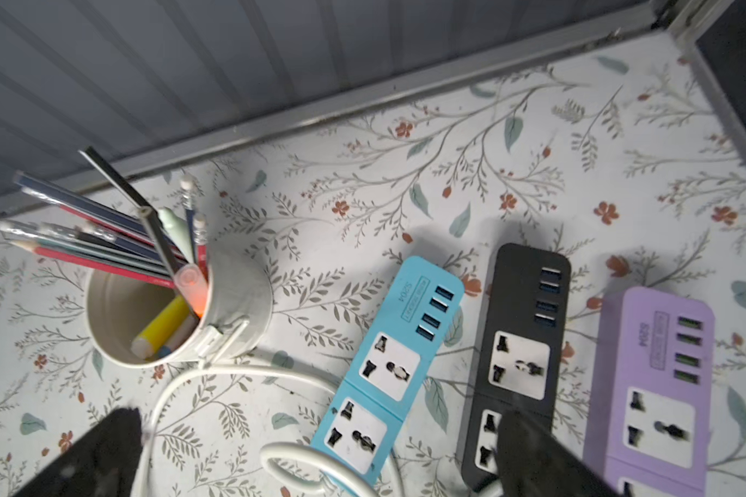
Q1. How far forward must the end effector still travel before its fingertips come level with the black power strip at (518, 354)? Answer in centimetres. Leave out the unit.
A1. 12.5

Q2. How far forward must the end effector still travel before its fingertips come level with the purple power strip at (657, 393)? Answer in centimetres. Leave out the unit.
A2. 9.6

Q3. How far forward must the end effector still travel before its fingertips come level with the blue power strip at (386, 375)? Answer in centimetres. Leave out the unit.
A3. 12.7

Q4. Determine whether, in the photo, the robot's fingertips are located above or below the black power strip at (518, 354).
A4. below

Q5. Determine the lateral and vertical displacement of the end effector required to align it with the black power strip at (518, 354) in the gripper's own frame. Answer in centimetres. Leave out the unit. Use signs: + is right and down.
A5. [13.3, 9.9]

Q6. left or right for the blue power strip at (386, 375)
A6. right

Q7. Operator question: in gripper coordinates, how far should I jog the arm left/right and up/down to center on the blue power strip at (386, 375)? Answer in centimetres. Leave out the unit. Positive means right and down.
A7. [4.5, 12.2]

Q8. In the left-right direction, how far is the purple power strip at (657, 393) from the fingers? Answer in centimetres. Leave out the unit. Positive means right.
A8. 20.6

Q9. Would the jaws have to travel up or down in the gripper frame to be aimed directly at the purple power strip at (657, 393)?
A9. down

